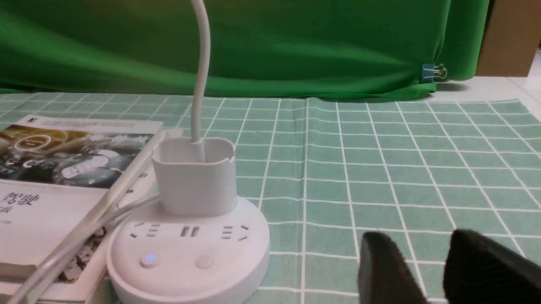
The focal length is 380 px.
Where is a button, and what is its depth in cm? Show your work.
Location: (151, 259)
Endpoints: (141, 262), (161, 257)
Apparent size = √((161 - 141)² + (262 - 257)²) = 21 px
True size ≈ 1.5 cm
Distance = focal length × true size / apparent size = 380 × 1.5 / 21 = 27.1 cm
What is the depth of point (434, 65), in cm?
64.3
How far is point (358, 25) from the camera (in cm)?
61.4
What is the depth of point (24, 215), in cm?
33.8
